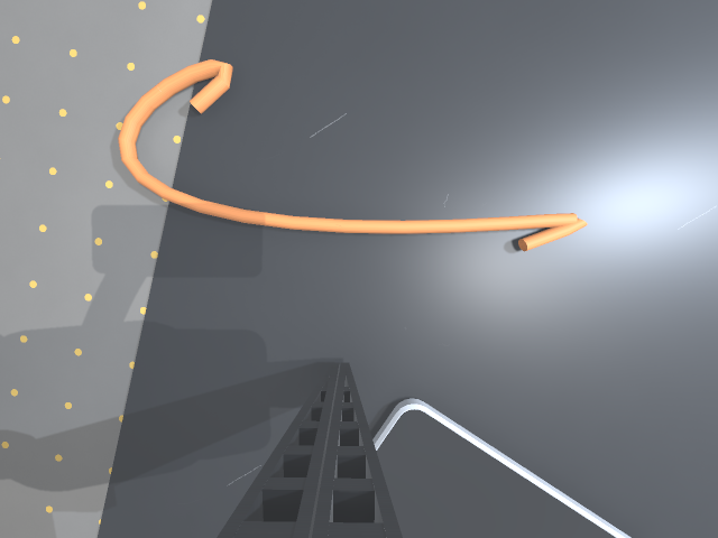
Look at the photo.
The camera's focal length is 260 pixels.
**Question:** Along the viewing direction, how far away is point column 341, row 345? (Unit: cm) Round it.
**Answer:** 14 cm

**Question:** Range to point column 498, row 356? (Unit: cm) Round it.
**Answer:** 14 cm

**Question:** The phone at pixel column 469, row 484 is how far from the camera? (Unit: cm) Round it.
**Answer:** 13 cm

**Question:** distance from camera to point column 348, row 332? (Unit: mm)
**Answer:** 137 mm

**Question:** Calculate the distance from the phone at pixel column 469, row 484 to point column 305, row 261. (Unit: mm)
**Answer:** 141 mm

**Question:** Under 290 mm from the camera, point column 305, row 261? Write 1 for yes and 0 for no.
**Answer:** 1

